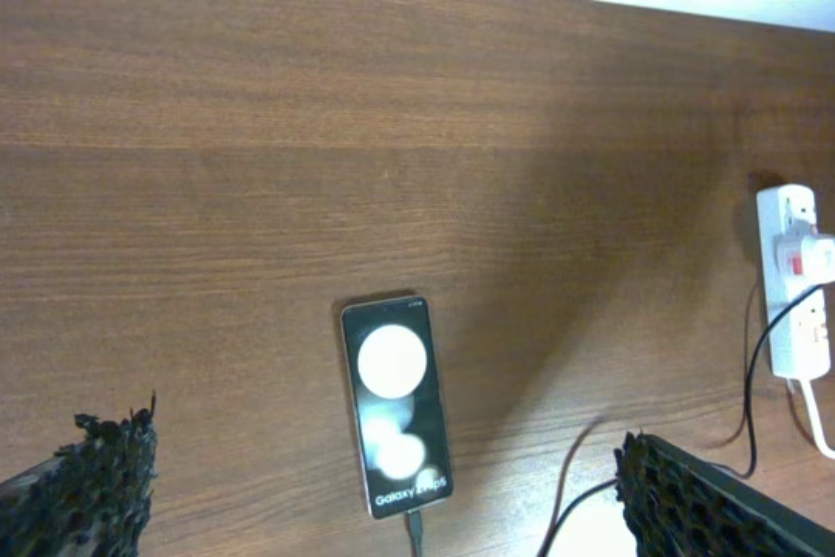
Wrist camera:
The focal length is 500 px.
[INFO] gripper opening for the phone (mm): 70
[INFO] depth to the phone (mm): 392
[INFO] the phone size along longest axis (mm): 165
